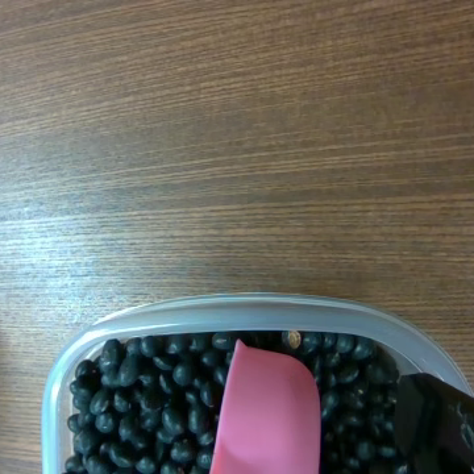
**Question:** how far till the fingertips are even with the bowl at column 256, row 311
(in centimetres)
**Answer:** 5.7 centimetres

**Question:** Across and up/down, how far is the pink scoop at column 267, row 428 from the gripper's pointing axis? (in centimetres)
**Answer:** Right by 2.2 centimetres; down by 4.6 centimetres

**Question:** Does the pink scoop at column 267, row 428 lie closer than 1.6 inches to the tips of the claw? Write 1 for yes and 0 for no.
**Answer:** 0

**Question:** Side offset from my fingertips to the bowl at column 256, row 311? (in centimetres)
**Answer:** Right by 1.9 centimetres

